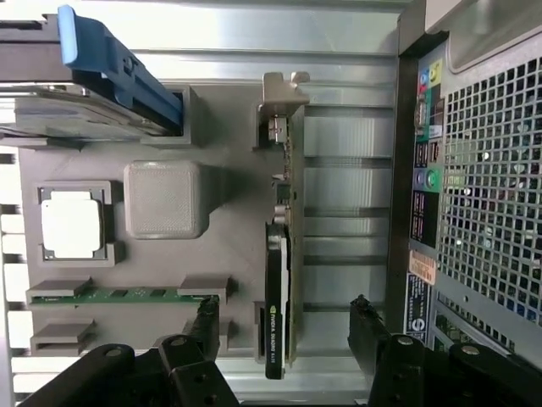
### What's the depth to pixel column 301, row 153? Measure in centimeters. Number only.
25.8

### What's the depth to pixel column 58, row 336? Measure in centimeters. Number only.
24.4

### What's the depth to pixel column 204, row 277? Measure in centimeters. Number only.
26.5

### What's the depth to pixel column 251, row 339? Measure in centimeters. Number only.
27.1

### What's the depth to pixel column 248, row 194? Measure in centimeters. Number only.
25.9

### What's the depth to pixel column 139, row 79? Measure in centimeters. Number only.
14.3

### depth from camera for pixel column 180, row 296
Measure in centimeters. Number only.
24.6

